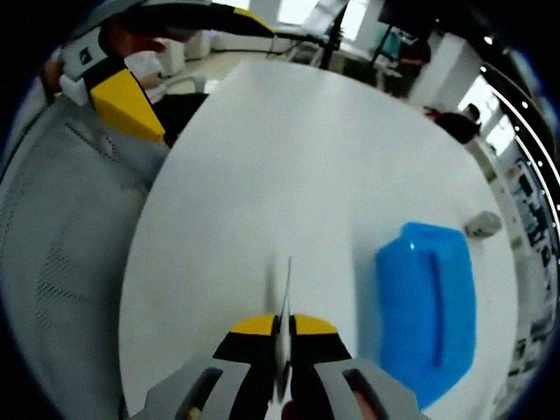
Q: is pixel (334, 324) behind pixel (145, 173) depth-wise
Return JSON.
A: {"estimate": false}
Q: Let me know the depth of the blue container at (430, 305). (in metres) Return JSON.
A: {"estimate_m": 0.147}
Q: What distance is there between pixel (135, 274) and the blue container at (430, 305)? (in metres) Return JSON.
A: {"estimate_m": 0.305}
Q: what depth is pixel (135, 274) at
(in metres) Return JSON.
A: {"estimate_m": 0.120}
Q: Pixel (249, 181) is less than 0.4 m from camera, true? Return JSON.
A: {"estimate": true}
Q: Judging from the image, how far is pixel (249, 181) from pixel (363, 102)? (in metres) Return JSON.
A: {"estimate_m": 0.366}
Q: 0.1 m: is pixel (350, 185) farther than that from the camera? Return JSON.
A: {"estimate": true}
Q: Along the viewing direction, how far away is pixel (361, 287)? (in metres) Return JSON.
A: {"estimate_m": 0.150}
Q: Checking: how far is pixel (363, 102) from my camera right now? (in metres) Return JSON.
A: {"estimate_m": 0.339}
